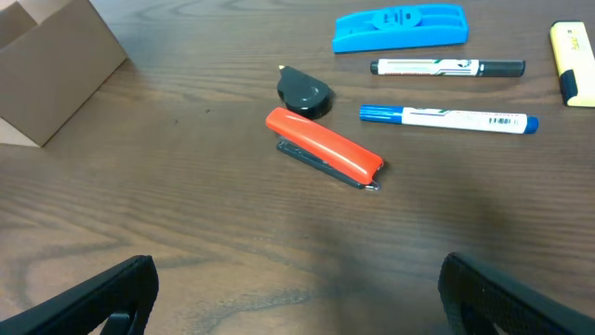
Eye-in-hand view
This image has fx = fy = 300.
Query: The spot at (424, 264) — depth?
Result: Maybe 19.9 centimeters.
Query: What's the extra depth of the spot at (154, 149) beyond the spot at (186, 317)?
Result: Estimated 11.5 centimeters.
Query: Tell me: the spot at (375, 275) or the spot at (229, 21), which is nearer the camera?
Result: The spot at (375, 275) sits closer.
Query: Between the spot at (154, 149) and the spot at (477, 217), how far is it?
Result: It comes to 30.6 centimeters.
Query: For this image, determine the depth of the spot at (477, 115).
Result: Maybe 24.5 centimeters.
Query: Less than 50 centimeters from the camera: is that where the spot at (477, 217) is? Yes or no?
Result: yes
